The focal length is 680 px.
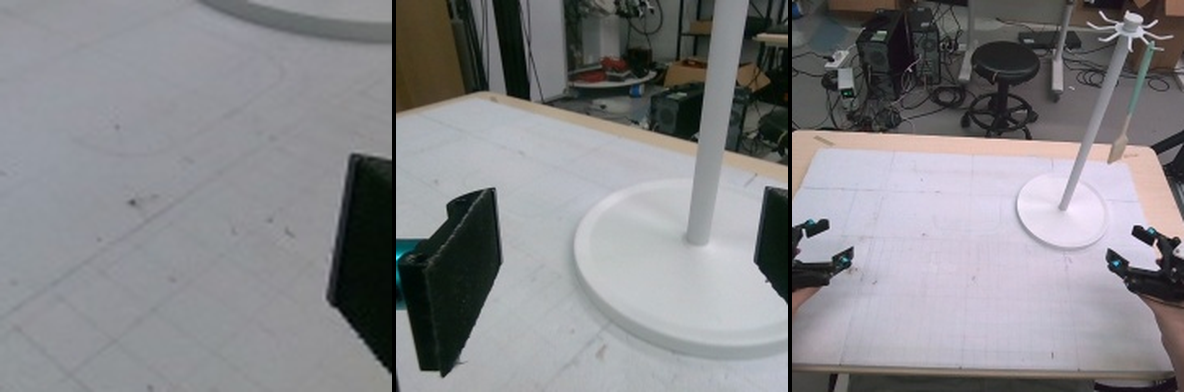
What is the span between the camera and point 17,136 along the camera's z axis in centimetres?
30.5

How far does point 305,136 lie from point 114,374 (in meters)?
0.17

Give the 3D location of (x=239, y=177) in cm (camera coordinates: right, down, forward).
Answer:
(1.7, -0.8, 30.5)

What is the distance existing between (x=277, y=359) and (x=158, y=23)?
0.26 m

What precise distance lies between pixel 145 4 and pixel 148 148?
175 mm

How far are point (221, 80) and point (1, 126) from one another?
0.13m

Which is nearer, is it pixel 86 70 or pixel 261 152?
pixel 261 152

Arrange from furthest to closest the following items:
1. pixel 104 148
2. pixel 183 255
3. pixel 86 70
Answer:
pixel 86 70, pixel 104 148, pixel 183 255

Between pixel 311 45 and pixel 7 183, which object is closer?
pixel 7 183

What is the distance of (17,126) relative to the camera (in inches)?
12.25

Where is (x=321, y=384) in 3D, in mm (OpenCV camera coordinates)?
(35, 56, 223)

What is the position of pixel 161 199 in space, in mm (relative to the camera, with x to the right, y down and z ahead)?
(-15, 1, 284)

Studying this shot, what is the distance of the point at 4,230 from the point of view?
0.25m

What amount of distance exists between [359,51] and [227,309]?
0.24 metres

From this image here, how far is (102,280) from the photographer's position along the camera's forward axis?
24.0 cm

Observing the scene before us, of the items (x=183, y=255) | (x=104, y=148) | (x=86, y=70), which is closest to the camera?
(x=183, y=255)

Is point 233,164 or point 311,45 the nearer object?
point 233,164

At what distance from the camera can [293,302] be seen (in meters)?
0.25

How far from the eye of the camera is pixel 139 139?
12.52 inches

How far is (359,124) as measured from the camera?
356 millimetres

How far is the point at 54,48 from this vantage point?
384 millimetres

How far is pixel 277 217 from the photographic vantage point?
286mm

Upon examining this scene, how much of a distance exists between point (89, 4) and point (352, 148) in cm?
20.2
